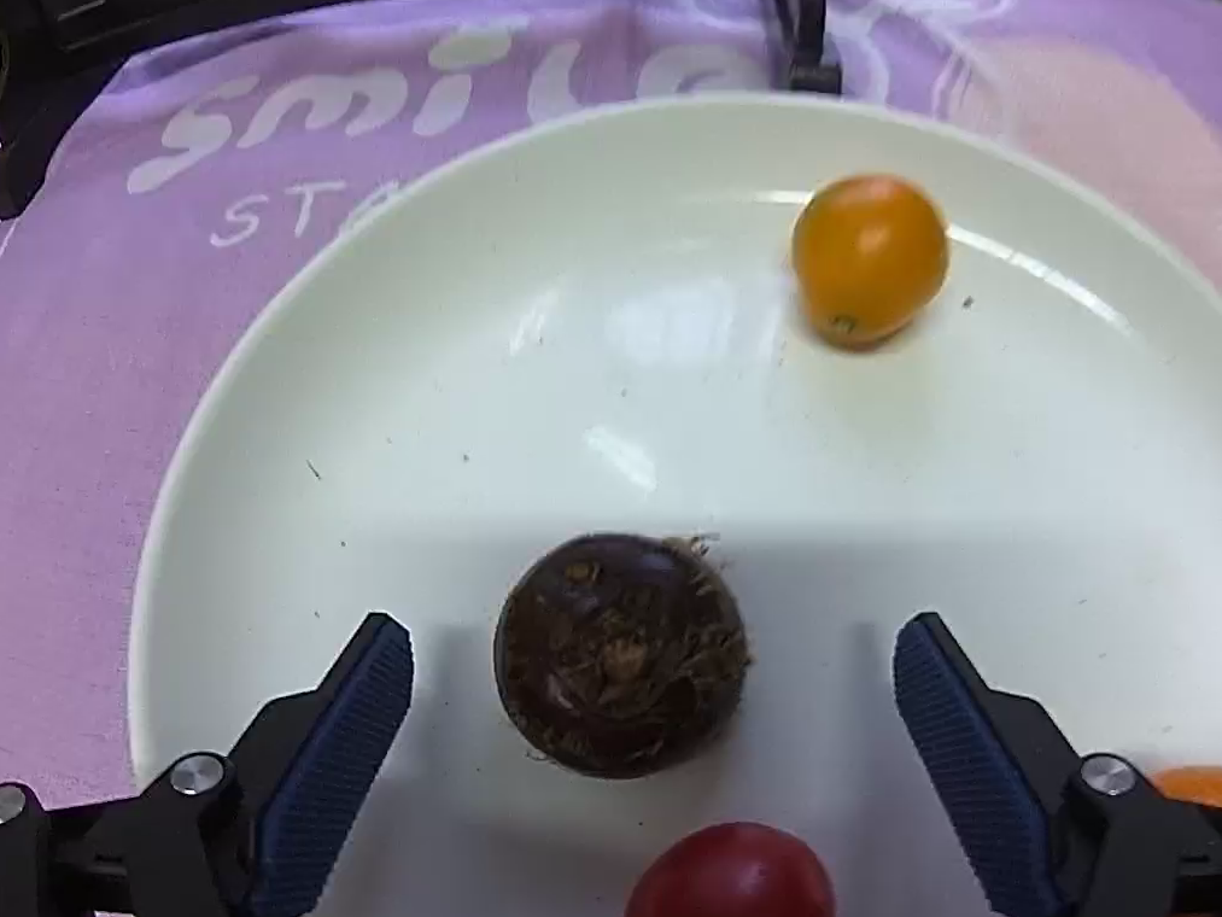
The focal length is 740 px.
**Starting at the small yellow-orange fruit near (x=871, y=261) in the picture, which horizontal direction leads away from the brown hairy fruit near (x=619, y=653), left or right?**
Right.

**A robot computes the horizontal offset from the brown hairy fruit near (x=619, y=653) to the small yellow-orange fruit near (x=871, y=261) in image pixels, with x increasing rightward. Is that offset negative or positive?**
Positive.

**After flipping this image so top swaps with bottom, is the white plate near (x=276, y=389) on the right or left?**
Left.

